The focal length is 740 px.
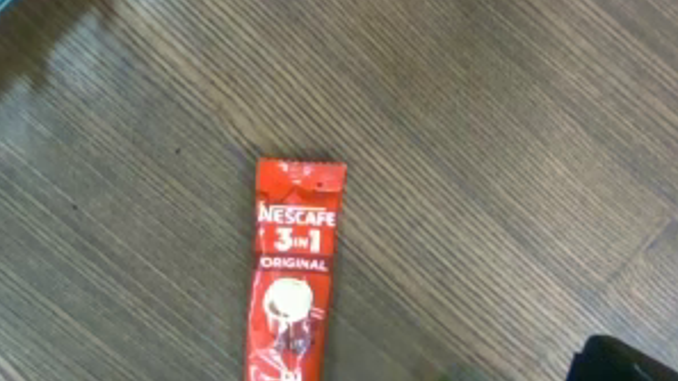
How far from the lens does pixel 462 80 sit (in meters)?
0.306

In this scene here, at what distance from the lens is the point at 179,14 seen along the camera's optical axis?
27.8 cm

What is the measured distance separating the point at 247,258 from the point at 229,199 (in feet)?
0.080

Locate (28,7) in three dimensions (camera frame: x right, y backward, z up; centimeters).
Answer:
(-11.8, -26.5, 7.0)

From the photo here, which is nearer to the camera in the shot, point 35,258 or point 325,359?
point 35,258

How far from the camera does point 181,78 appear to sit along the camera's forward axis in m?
0.281

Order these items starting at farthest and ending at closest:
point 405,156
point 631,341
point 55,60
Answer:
point 631,341 → point 405,156 → point 55,60

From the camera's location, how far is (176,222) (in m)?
0.286

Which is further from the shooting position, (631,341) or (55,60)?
(631,341)

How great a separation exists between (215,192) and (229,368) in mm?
70

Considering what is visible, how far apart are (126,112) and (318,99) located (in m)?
0.075

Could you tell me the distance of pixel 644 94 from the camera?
324mm

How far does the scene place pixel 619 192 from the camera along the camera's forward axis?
326 millimetres

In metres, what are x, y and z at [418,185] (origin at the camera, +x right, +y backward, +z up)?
(0.030, -0.306, 0.002)

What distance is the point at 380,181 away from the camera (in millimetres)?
303

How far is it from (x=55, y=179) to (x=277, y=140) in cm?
8.8

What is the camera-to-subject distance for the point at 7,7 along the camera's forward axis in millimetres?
262

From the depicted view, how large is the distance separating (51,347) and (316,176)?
123 mm

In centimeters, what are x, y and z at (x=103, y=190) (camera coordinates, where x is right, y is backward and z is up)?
(-9.1, -27.9, 0.0)

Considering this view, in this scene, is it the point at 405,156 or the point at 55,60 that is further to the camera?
the point at 405,156

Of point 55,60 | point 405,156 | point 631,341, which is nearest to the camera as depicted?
point 55,60

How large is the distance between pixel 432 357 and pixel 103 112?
16.3 cm

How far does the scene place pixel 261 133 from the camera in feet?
0.952
